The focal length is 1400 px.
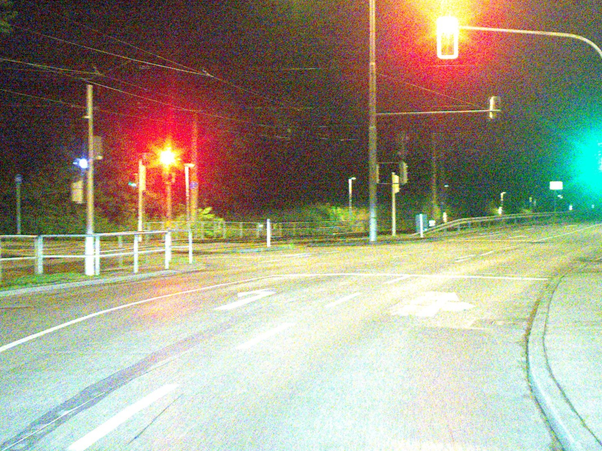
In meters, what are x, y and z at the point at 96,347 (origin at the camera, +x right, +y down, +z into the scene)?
(-2.19, 1.30, 15.03)

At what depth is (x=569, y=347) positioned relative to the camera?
14.4 m

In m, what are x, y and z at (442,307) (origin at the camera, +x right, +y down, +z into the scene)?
(2.11, 1.21, 20.87)

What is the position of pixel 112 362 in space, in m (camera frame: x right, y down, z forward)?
(-1.81, 1.31, 13.49)

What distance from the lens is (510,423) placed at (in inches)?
402

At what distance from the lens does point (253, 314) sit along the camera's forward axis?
1934 centimetres

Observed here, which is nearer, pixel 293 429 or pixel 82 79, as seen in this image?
pixel 293 429

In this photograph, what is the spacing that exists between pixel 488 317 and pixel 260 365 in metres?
6.81

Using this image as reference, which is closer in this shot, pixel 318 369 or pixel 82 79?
pixel 318 369

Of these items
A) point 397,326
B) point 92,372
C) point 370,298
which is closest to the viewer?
point 92,372

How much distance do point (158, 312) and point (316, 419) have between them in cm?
972

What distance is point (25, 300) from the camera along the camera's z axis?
23.3 meters

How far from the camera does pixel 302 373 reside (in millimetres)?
12983

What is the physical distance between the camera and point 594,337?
15.4 m

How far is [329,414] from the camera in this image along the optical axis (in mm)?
10435

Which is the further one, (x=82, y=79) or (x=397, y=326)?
(x=82, y=79)

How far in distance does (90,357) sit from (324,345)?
107 inches

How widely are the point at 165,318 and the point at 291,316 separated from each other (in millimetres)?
1699

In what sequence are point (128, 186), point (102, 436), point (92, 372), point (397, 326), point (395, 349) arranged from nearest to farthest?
1. point (102, 436)
2. point (92, 372)
3. point (395, 349)
4. point (397, 326)
5. point (128, 186)

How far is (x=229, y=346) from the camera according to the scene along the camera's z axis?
49.4 ft

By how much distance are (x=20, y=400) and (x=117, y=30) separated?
61.4 metres

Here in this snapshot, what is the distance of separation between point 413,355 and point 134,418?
4993 millimetres

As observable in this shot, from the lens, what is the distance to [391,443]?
9156mm
